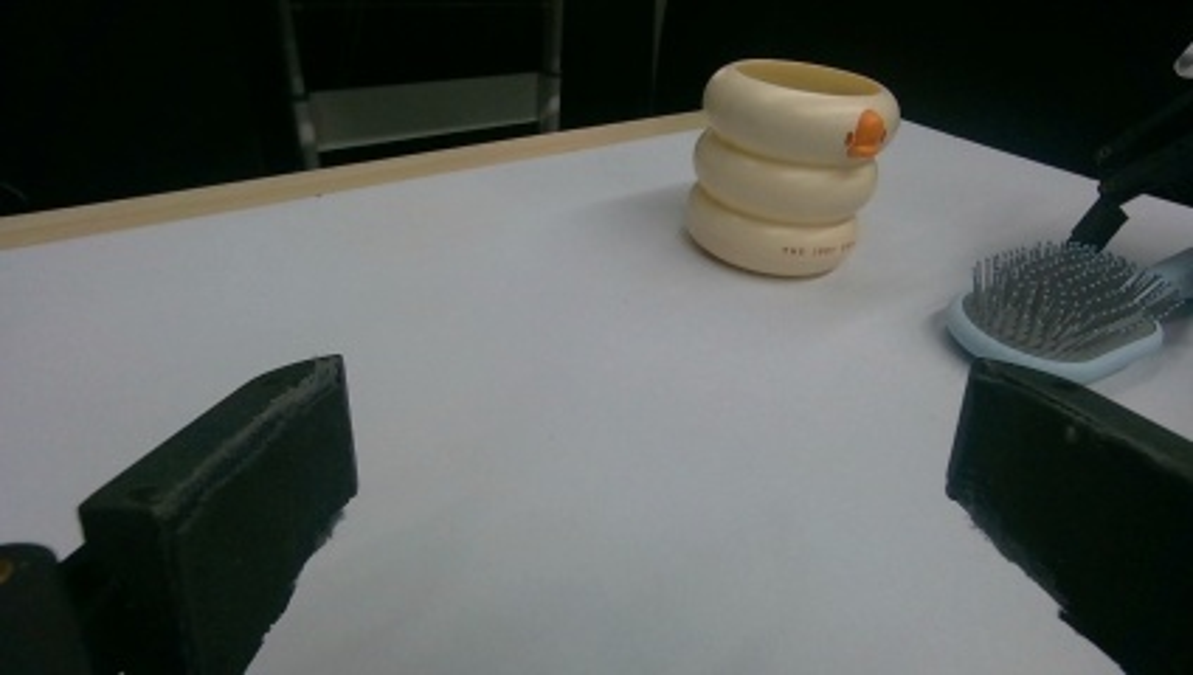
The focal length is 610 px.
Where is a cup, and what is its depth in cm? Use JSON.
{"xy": [800, 116], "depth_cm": 29.3}
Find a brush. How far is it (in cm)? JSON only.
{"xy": [1062, 310], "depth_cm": 28.8}
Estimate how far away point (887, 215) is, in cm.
44.1
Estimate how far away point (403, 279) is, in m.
0.313
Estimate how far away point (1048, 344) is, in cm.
27.7
